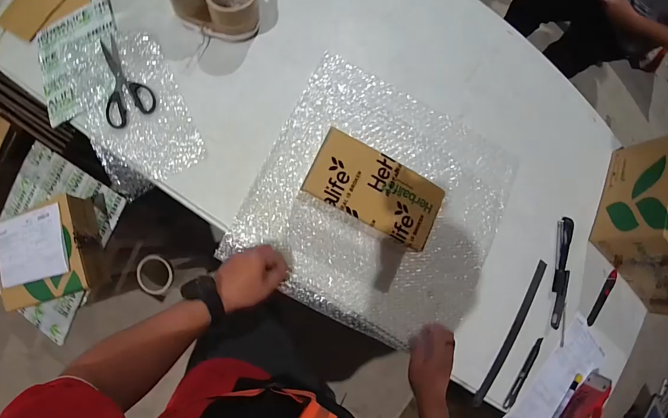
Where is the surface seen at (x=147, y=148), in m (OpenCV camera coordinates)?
(-0.315, -0.110, 0.563)

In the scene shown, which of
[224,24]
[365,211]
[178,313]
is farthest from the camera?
[224,24]

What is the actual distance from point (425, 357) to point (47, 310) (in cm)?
88.7

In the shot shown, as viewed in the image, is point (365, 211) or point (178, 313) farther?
point (365, 211)

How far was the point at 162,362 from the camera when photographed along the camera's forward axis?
0.36 metres

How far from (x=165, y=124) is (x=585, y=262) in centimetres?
95.5

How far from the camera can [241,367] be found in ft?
1.54

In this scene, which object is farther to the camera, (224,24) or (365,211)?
(224,24)

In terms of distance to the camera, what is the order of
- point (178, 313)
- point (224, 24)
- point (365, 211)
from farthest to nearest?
point (224, 24), point (365, 211), point (178, 313)

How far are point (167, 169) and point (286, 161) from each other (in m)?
0.20

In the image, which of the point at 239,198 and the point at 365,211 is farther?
the point at 239,198

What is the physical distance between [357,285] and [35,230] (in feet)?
2.21

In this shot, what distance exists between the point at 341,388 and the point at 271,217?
0.96m

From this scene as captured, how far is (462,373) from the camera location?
62.2 cm

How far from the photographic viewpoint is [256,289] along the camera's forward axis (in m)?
0.48

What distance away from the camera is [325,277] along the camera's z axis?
0.59 metres

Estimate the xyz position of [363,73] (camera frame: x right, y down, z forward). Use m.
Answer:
(0.060, -0.253, 0.650)

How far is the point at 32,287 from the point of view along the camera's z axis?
1.914 ft

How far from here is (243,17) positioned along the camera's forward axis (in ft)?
1.88

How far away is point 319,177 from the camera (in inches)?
19.68

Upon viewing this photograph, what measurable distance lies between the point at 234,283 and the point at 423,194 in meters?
0.30

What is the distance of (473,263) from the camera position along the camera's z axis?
646 millimetres

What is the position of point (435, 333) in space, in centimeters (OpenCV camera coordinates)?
(16.5, 19.3, 54.2)
